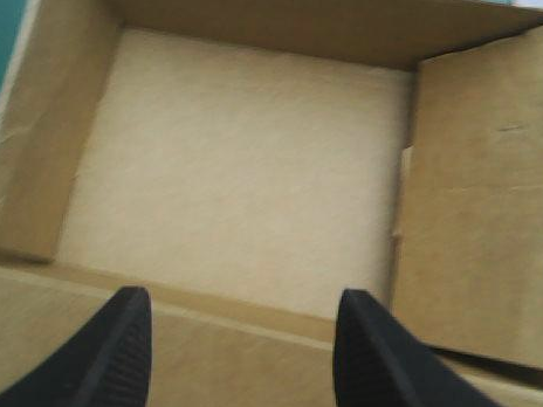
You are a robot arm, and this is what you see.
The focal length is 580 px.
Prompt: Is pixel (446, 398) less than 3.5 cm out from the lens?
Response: No

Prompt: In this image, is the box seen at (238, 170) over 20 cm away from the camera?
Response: Yes

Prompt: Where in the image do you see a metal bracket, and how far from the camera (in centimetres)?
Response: No metal bracket in view

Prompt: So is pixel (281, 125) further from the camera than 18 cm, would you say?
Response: Yes

